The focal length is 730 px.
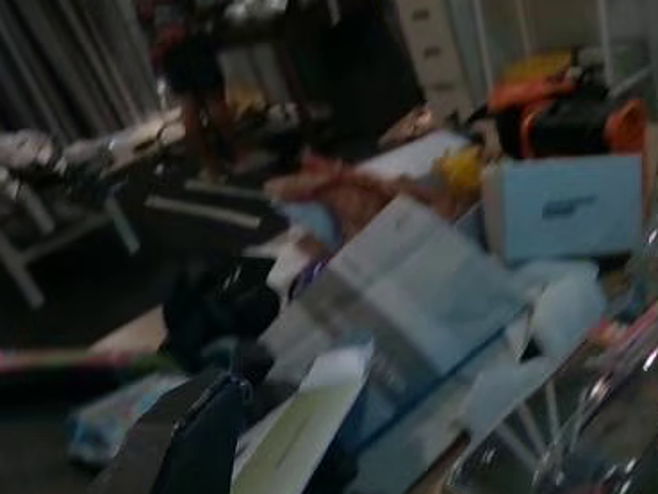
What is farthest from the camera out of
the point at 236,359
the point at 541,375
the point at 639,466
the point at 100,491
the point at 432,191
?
the point at 432,191

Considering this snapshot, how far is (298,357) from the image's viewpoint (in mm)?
476

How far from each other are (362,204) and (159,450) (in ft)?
1.63

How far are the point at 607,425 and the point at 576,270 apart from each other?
155 mm

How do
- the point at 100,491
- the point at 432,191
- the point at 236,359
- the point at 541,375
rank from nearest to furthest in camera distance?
1. the point at 100,491
2. the point at 541,375
3. the point at 236,359
4. the point at 432,191

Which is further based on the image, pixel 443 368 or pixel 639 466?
pixel 443 368

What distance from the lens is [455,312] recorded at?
17.85 inches

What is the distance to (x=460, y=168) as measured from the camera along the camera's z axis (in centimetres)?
59.7

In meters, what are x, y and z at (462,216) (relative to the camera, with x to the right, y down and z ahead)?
(0.104, -0.024, 0.554)

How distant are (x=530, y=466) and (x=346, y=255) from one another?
0.747ft

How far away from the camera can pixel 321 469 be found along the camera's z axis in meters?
0.38

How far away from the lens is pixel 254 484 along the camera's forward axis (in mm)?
317

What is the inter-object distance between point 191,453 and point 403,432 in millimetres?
346

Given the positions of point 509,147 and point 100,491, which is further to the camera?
point 509,147

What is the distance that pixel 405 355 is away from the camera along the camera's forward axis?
44.3 cm

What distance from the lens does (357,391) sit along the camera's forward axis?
387 mm

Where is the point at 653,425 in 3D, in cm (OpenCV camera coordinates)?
(16.2, 8.9, 34.2)

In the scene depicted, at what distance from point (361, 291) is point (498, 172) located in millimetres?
132

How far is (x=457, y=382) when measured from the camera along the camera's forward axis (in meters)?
0.43

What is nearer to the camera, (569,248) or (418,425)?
(418,425)

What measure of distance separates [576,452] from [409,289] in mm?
169

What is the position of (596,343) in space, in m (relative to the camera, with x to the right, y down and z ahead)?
(0.149, 0.053, 0.389)

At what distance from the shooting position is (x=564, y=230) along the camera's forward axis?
1.641 ft
